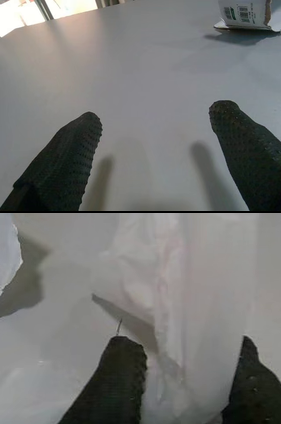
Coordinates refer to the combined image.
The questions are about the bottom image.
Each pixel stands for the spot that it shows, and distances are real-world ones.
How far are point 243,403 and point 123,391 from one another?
2.4 cm

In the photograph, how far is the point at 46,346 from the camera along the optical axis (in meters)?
0.120

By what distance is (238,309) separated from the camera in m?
0.067

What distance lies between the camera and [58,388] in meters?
0.108

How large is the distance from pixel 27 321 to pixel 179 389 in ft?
0.260

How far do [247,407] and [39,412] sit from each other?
0.220 feet

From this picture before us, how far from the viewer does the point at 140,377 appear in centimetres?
7.0

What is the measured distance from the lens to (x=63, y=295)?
13.2 cm

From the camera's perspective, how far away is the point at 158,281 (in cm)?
8.4

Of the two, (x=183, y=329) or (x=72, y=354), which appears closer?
(x=183, y=329)

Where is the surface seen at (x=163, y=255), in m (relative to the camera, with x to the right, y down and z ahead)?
(0.006, -0.016, 0.082)

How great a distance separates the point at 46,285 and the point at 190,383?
8.9 cm

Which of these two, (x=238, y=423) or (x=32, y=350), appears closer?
(x=238, y=423)

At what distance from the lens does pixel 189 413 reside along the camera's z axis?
0.231 feet

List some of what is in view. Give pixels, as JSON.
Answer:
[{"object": "white tissue", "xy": [191, 271]}]

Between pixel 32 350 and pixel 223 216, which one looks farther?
pixel 32 350

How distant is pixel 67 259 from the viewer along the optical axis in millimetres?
144

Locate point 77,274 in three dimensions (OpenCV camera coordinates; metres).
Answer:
(-0.026, -0.018, 0.137)
